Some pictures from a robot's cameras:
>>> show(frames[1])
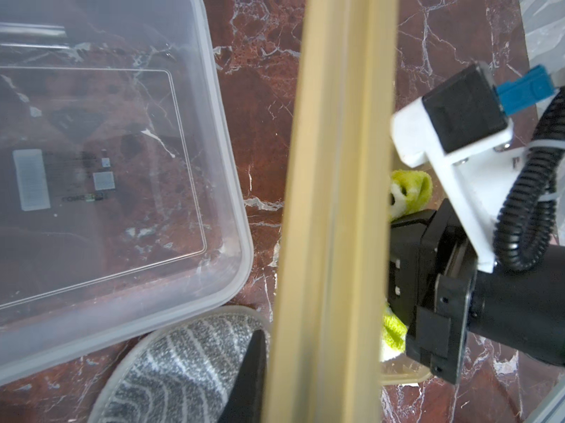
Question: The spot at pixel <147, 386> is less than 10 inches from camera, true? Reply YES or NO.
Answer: YES

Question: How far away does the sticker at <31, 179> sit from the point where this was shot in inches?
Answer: 5.9 inches

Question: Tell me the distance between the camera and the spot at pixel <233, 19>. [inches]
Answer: 8.1 inches

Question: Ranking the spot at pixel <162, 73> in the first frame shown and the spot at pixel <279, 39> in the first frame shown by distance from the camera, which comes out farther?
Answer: the spot at pixel <279, 39> in the first frame shown

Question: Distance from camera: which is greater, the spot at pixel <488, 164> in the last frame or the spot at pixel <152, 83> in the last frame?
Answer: the spot at pixel <152, 83> in the last frame

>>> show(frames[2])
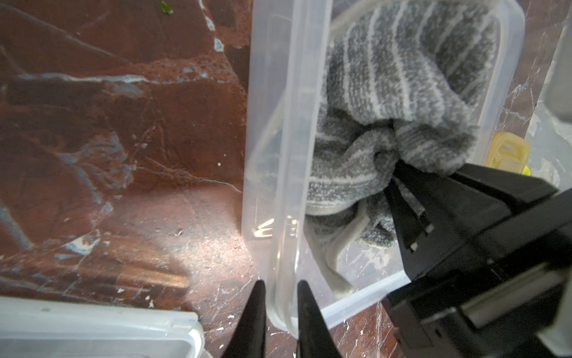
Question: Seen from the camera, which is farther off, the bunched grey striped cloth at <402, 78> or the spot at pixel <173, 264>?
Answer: the spot at pixel <173, 264>

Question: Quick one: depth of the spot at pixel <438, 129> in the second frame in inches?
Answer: 3.8 inches

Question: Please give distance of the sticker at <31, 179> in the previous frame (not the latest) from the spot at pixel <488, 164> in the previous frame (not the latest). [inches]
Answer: 10.3 inches

